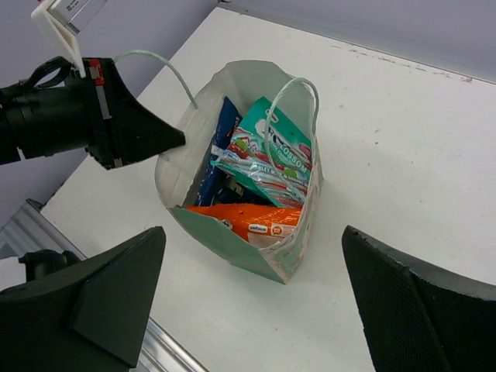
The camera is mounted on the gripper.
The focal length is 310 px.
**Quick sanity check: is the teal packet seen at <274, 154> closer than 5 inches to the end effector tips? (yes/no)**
No.

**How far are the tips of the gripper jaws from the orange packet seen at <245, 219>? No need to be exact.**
7 inches.

